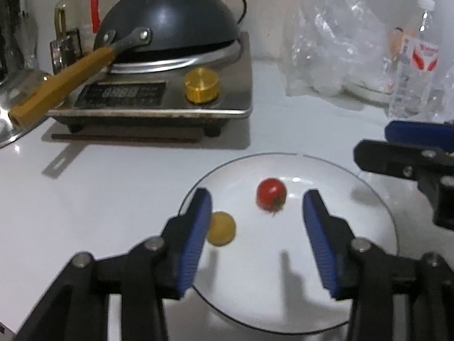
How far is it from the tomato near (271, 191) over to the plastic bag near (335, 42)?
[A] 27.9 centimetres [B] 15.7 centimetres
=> A
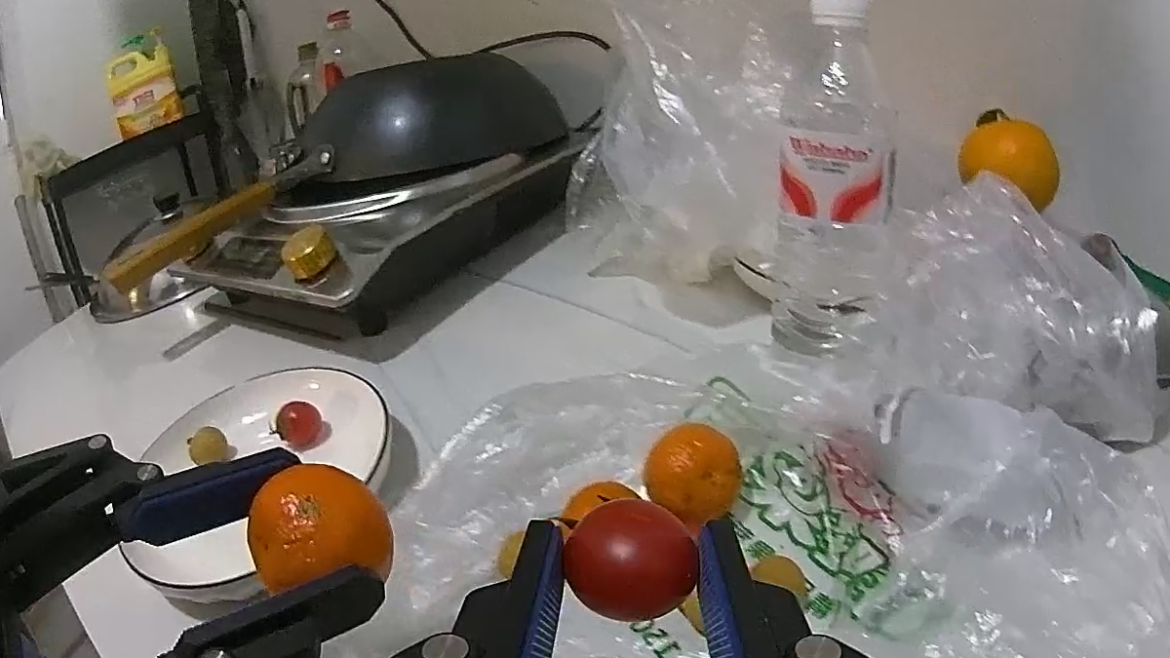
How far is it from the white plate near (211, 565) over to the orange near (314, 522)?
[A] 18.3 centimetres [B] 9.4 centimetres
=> A
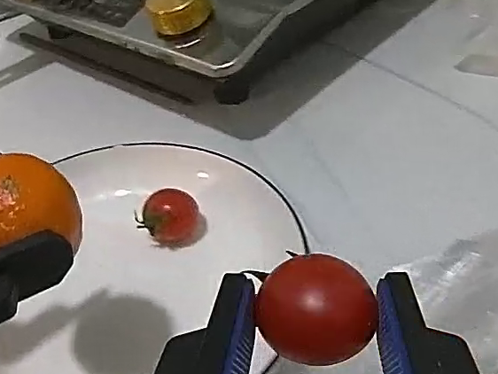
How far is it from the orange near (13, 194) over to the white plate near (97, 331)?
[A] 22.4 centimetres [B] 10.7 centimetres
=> B
